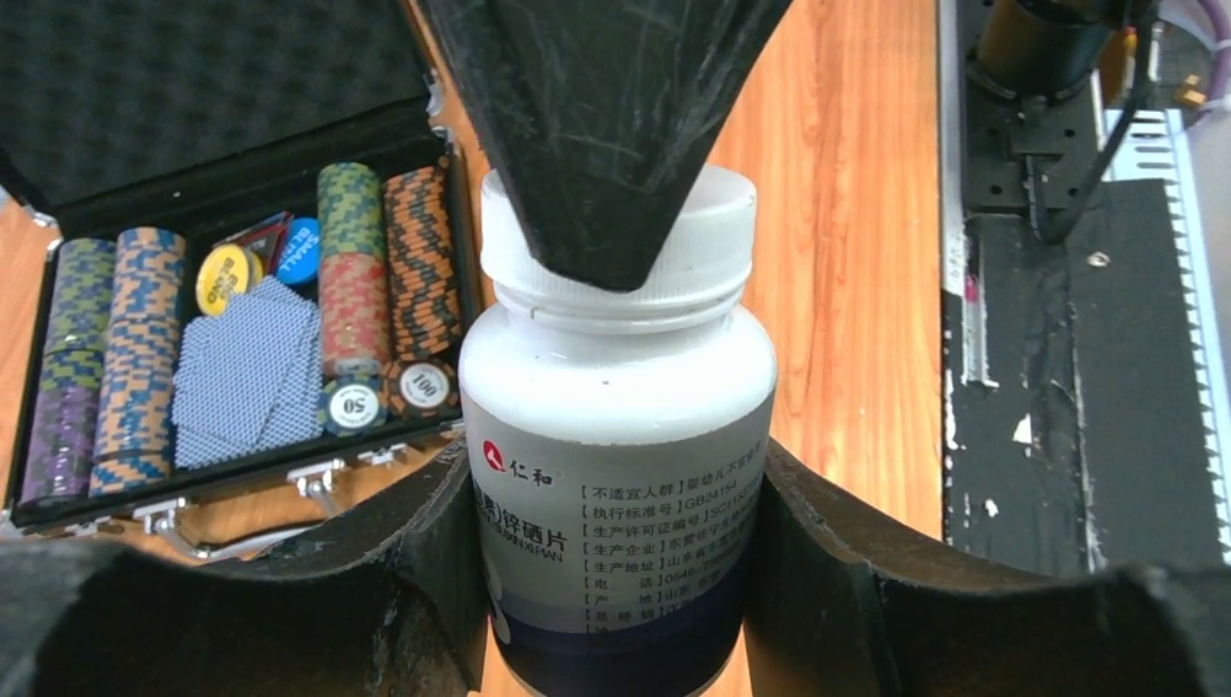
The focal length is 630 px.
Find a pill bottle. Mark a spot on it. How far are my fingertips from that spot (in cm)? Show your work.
Where the fingertips would meet: pixel (620, 428), depth ≈ 14.9 cm
Pill bottle: pixel (617, 381), depth ≈ 8.0 cm
Forward = object depth - fingertip depth = 8.0 - 14.9 = -6.9 cm
Right of the fingertips ≈ 0.0 cm
Down from the fingertips ≈ -1.4 cm
Distance = √(forward² + right² + down²) = √((-6.9)² + 0.0² + (-1.4)²) = 7.0 cm
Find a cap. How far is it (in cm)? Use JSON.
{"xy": [703, 267], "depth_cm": 7.8}
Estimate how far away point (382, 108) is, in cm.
41.0
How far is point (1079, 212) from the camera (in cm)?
34.4
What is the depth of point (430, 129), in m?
0.405
